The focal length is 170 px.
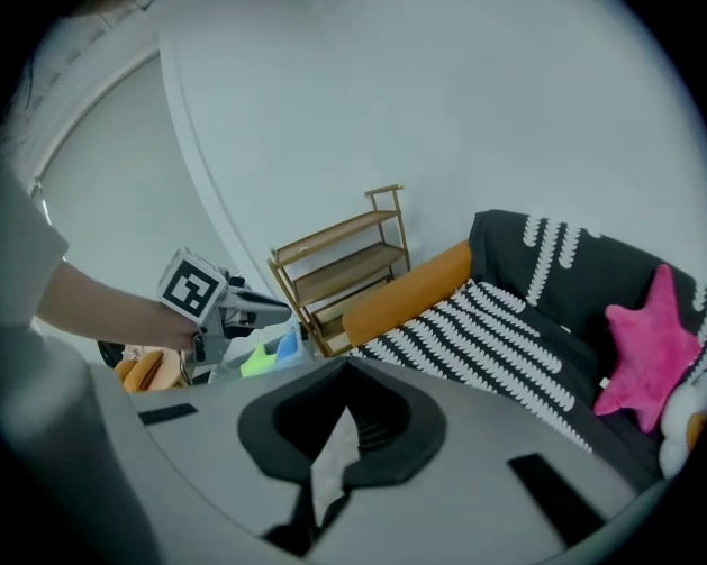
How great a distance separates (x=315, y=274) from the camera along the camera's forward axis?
977mm

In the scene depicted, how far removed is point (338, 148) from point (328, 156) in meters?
0.086

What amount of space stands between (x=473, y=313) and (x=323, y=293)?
0.626 meters

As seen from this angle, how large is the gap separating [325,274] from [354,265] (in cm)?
17.4

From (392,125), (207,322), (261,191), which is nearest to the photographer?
(207,322)

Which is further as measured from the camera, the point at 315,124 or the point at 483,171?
the point at 315,124

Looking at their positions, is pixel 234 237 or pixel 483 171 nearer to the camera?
pixel 483 171

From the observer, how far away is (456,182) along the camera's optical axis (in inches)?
23.60

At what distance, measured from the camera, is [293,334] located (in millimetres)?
877

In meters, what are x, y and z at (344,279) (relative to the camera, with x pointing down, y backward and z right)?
(-0.017, -0.876, -0.047)

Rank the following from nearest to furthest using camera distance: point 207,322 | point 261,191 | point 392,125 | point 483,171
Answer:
point 207,322
point 483,171
point 392,125
point 261,191

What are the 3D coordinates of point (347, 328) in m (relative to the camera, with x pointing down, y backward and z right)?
(0.133, -0.482, -0.016)

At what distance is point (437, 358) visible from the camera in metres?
0.398

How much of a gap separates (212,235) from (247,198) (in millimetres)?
349

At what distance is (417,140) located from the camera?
645mm

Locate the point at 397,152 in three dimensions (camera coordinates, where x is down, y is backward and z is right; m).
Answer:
(-0.709, -0.774, 0.242)

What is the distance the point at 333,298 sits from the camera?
3.669 feet

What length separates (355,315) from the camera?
469 millimetres

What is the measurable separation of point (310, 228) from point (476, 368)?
1008 millimetres

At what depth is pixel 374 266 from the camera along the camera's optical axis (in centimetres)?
89.8

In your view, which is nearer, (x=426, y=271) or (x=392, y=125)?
(x=426, y=271)

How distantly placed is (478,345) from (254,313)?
523 millimetres

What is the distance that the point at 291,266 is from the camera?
0.974 m
